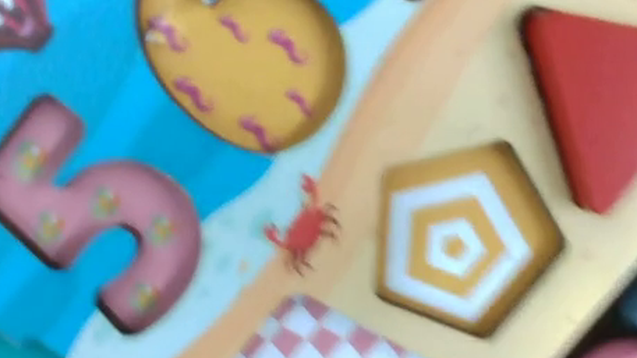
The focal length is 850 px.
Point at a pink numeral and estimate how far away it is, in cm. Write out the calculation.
Pixel: (123, 192)
Edge pixels: (48, 264), (138, 163)
Span in pixels = sqrt((138 - 48)^2 + (264 - 163)^2) = 135 px
Real span: about 2.4 cm
Depth = focal length * real span / span in pixels = 850 * 2.4 / 135 = 15.1 cm
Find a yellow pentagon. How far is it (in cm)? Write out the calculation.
Pixel: (470, 234)
Edge pixels: (465, 331), (475, 147)
Span in pixels = sqrt((475 - 465)^2 + (331 - 147)^2) = 184 px
Real span: about 3.5 cm
Depth = focal length * real span / span in pixels = 850 * 3.5 / 184 = 16.2 cm
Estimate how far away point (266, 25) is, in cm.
14.7
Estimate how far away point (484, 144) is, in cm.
15.3
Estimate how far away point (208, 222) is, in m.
0.150
